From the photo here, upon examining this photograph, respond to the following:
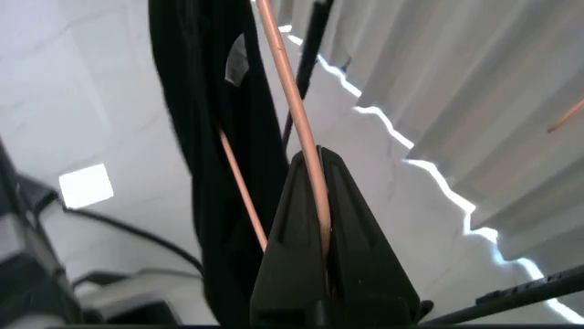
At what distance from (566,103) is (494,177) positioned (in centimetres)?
38.0

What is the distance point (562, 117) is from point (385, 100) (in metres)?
0.742

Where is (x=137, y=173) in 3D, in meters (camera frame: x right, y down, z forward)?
(-0.598, 0.032, 1.139)

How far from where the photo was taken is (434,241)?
48.27 inches

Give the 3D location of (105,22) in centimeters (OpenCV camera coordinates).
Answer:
(-102.1, -78.3, 159.5)

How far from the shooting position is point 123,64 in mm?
1450

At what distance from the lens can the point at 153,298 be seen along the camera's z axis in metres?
0.727

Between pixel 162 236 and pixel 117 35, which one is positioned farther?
pixel 117 35

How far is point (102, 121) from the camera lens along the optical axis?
48.79 inches

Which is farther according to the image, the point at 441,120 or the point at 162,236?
the point at 441,120

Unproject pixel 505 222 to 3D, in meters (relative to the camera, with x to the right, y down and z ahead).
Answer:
(0.877, 0.236, 1.193)

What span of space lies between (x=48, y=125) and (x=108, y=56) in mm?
483

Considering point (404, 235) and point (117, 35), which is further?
point (117, 35)

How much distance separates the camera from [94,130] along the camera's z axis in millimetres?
1208

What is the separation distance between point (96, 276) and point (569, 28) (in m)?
1.581

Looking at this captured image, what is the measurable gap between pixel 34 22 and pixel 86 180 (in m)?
1.039

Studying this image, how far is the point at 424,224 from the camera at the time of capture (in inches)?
49.79

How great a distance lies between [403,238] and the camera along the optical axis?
3.978 feet

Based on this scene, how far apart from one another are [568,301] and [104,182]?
1.809m

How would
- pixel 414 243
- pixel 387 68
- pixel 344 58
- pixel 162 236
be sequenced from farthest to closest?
pixel 344 58 → pixel 387 68 → pixel 414 243 → pixel 162 236

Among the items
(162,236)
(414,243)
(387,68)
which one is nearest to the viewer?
(162,236)

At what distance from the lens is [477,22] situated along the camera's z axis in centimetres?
101.5

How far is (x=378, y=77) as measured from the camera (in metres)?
1.457
